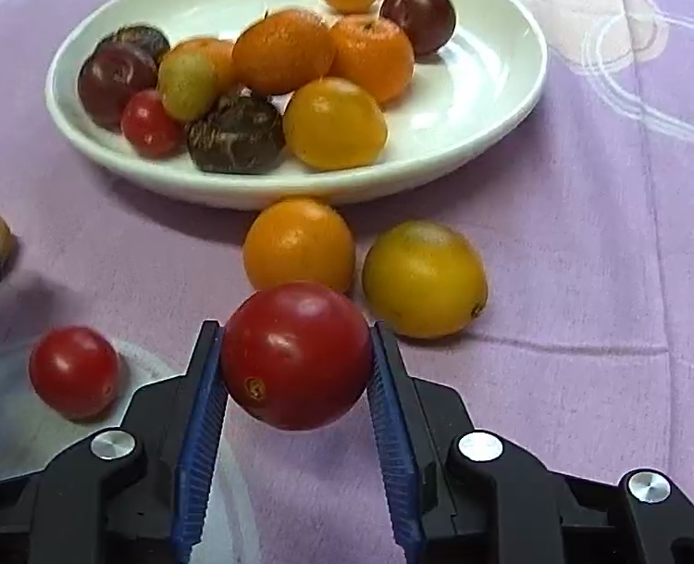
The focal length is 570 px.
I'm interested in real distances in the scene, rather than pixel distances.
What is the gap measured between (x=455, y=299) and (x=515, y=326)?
3.4 centimetres

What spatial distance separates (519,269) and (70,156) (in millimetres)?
214

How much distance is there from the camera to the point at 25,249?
0.713ft

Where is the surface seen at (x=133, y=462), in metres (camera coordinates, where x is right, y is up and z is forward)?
(-0.031, -0.028, 0.078)

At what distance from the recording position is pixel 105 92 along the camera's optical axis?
23.0cm

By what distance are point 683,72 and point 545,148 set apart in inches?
4.94

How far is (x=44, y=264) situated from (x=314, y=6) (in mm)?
235

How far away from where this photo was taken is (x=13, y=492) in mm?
72

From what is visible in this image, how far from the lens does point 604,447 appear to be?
161 mm

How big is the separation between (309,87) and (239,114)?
1.23 inches

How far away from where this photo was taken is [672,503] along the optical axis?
69 millimetres

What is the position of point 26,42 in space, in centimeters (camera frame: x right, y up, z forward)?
(-23.1, 16.7, 33.7)

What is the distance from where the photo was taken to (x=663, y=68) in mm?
280

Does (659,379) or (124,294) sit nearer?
(659,379)

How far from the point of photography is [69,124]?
213 millimetres

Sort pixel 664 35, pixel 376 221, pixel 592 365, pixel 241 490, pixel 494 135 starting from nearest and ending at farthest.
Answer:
pixel 241 490
pixel 592 365
pixel 494 135
pixel 376 221
pixel 664 35

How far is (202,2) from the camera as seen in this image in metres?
0.330

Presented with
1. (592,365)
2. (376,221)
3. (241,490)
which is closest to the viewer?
(241,490)

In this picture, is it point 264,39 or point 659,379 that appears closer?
point 659,379

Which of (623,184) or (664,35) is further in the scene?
(664,35)

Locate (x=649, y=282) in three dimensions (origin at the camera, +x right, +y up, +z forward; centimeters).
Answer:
(11.6, -0.4, 19.8)

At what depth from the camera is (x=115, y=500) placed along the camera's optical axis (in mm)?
73

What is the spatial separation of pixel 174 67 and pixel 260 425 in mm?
143
